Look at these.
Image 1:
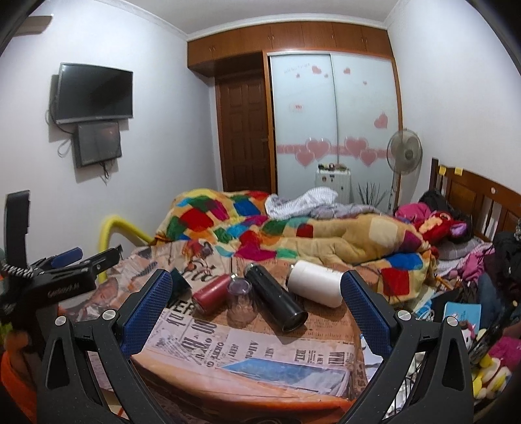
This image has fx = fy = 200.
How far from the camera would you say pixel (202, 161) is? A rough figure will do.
2.8 m.

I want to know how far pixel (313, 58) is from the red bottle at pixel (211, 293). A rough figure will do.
2.5 m.

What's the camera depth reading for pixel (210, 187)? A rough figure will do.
3.0 m.

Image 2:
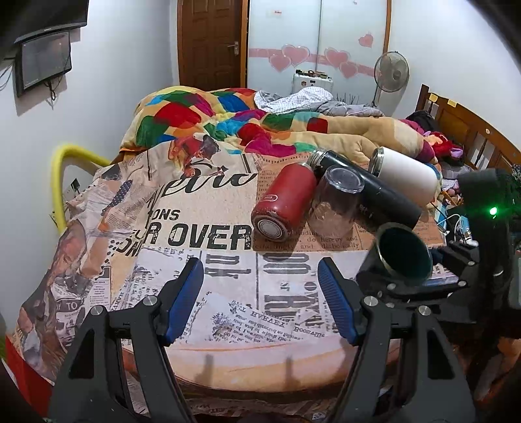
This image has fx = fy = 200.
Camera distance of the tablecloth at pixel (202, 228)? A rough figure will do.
0.3 m.

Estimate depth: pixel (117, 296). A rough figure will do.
0.2 m.

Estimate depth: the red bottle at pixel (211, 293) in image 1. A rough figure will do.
0.4 m.

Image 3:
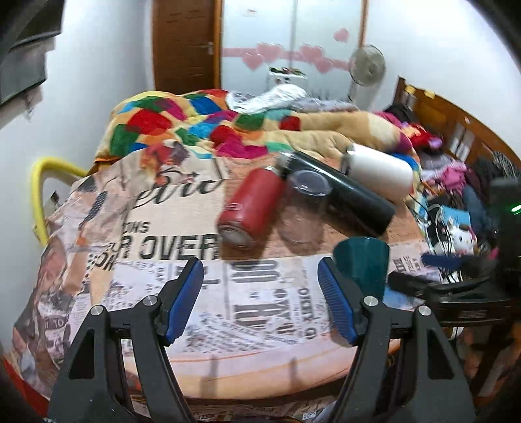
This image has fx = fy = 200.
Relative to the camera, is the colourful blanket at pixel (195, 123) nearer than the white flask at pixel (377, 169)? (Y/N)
N.

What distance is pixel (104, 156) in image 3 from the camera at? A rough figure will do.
0.6 m.

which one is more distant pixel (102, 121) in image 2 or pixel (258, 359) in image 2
Pixel (102, 121) in image 2.

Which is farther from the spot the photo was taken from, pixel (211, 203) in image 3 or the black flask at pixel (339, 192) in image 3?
Pixel (211, 203) in image 3.

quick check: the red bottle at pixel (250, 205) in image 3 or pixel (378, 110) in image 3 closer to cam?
The red bottle at pixel (250, 205) in image 3.

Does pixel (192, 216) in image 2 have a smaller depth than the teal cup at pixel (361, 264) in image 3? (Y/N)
N.

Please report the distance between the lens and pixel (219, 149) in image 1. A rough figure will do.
3.0 m.

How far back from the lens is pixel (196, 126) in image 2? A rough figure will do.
0.6 m.

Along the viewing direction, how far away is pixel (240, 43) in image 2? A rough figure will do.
1.5 m.

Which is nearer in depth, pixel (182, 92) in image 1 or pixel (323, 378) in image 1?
Pixel (323, 378) in image 1.

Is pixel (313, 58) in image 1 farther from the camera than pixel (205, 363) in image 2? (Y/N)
Y.

